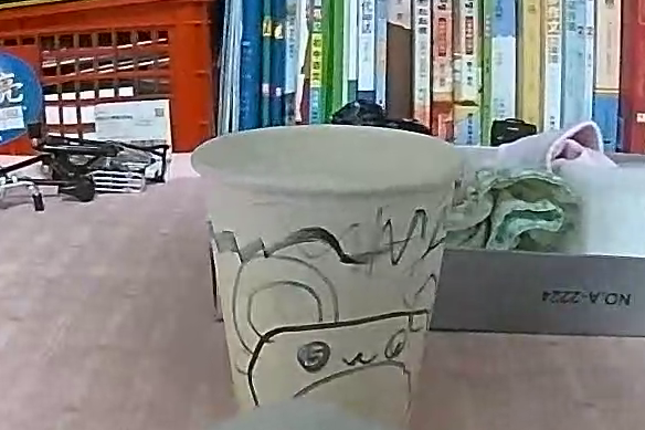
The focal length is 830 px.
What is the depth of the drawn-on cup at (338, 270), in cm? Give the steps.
Physical size ~ 6.1 cm
Endpoints: (213, 254), (437, 284)
Apparent size = sqrt((437 - 213)**2 + (284 - 254)**2) = 226 px
Distance = focal length * physical size / apparent size = 830 * 6.1 / 226 = 22.4 cm
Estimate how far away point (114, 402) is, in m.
0.271
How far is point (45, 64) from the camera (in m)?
0.605
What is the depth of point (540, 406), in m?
0.266
